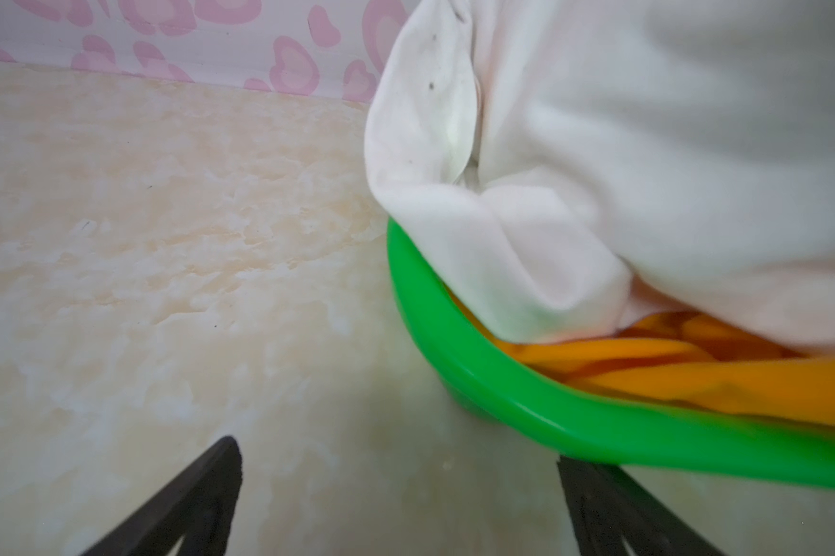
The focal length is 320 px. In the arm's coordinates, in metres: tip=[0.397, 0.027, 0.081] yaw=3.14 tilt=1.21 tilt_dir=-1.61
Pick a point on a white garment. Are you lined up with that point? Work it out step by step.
White garment: at (612, 157)
Going straight down, the gripper lands at: (378, 497)
Gap right in the image ~ 0.057 m
Gap up in the image ~ 0.057 m
Image right, in the arm's axes = (cos(yaw), sin(yaw)) = (cos(3.14), sin(3.14)) = (-1.000, 0.002)
Image up, in the arm's axes = (-sin(yaw), cos(yaw)) = (-0.002, -1.000)
Move = gap right * image right + gap up * image up = 0.057 * (-1.000, 0.002) + 0.057 * (-0.002, -1.000) = (-0.057, -0.057) m
New position = tip + move = (0.397, 0.027) + (-0.057, -0.057) = (0.340, -0.030) m
Length of the move = sqrt((-0.057)**2 + (-0.057)**2) = 0.081 m
Lined up (within 0.02 m)? 0.081 >= 0.02, so no
